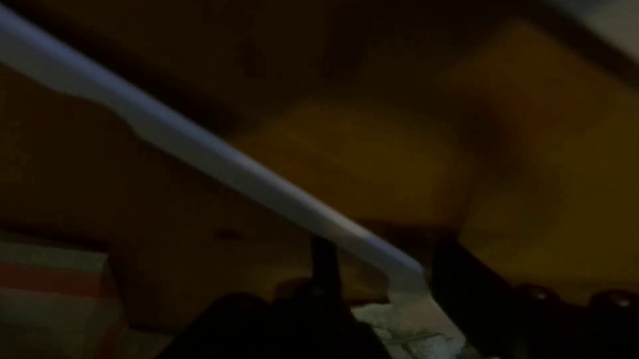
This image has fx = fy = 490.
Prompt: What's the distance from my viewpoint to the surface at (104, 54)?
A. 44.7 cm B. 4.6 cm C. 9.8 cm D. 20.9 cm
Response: C.

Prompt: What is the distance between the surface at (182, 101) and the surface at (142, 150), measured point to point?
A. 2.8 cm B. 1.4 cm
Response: A.

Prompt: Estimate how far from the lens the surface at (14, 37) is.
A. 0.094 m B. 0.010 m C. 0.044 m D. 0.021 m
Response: A.

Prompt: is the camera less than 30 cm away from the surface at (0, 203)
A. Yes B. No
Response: A.

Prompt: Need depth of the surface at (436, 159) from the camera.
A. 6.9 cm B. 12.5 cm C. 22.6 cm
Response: B.

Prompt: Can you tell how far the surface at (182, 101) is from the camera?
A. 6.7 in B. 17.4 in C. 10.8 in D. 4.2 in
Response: D.

